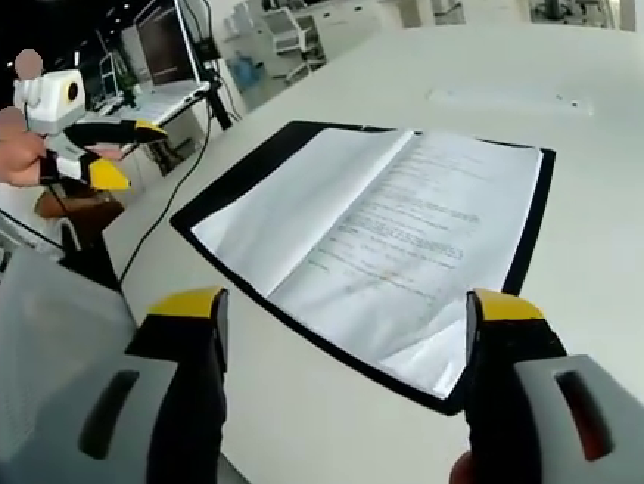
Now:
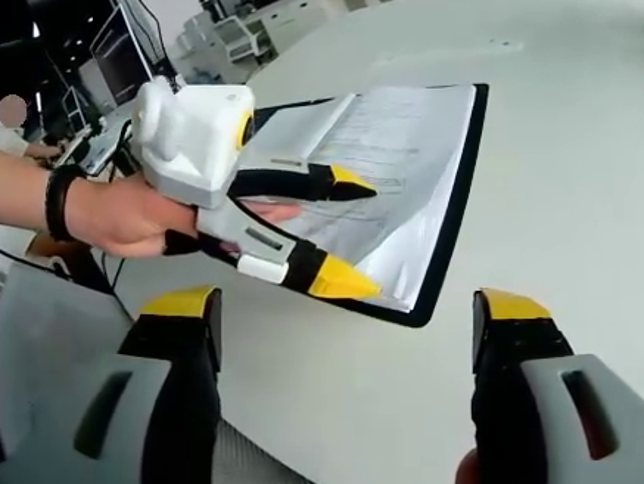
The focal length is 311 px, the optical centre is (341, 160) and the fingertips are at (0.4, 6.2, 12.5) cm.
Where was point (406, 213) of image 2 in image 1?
[459, 293]
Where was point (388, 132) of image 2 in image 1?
[448, 189]
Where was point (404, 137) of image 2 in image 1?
[465, 200]
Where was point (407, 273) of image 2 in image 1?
[451, 369]
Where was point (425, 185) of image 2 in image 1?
[482, 262]
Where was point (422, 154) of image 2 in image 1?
[482, 224]
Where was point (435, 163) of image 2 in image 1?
[495, 237]
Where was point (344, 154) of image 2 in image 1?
[396, 205]
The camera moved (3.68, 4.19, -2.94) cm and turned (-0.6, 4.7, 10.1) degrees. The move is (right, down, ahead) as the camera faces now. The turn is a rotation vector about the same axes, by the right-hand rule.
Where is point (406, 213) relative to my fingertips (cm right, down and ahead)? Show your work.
Same point in image 1: (459, 293)
Lens distortion: too large to triangulate
Estimated depth ≈ 25.6 cm
Right of the camera ≈ 5.5 cm
Down from the camera ≈ 4.5 cm
From the fingertips = (right, down, depth) − fingertips = (5.5, 4.5, 25.6) − (0.4, 6.2, 12.5) = (5.1, -1.7, 13.1) cm
Between the fingers? no
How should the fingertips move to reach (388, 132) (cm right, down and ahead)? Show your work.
Same point in image 1: (448, 189)
Lens distortion: small
Without the rotation = (448, 189) rotated by (0.6, -4.7, -10.1) degrees = (423, 169)
Disparity in y = 169 − 132 = 37 px
Pixels from centre = 169 − 160 = 9 px
Depth = (focal length × move down − pixels from centre × move ahead) ÷ disparity = (311 × 4.19 − 9 × (-2.94)) ÷ 37 = (1303.09 − (-26.46)) ÷ 37 = 1329.55 ÷ 37 = 35.9 cm
Right of the camera = (x − centre x) × depth ÷ focal length = (388 − 341) × 35.9 ÷ 311 = 5.4 cm
Down from the camera = (y − centre y) × depth ÷ focal length = (132 − 160) × 35.9 ÷ 311 = -3.2 cm
From the fingertips = (right, down, depth) − fingertips = (5.4, -3.2, 35.9) − (0.4, 6.2, 12.5) = (5.0, -9.4, 23.4) cm
Between the fingers? no
